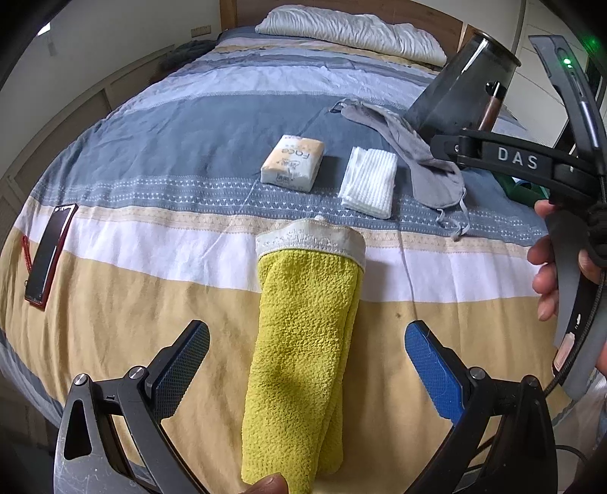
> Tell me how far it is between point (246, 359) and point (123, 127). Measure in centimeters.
53.2 cm
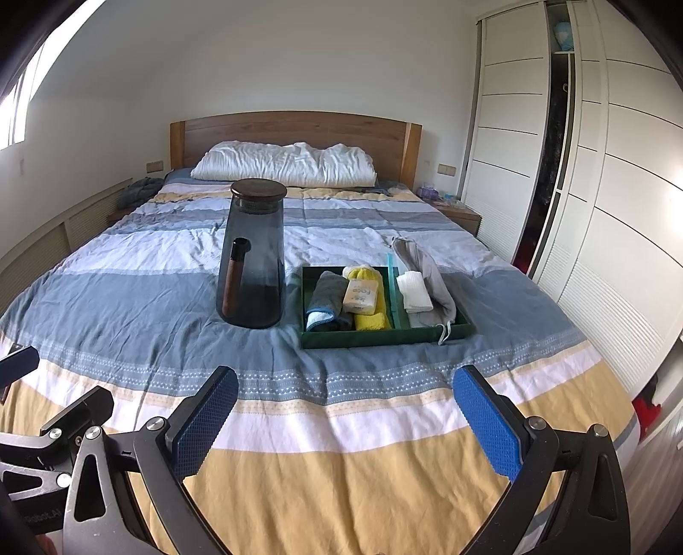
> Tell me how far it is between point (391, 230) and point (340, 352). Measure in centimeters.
60.3 cm
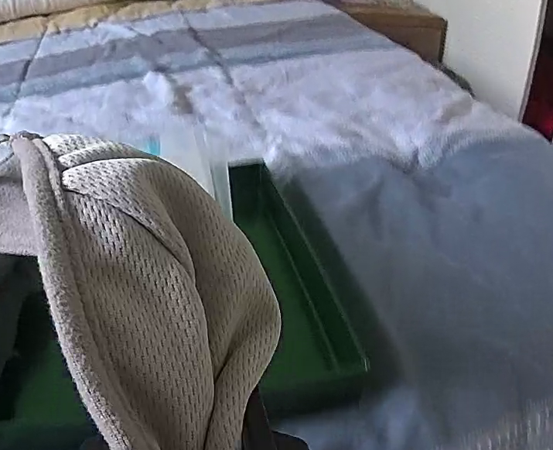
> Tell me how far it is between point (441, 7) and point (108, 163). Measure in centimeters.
174.7 cm
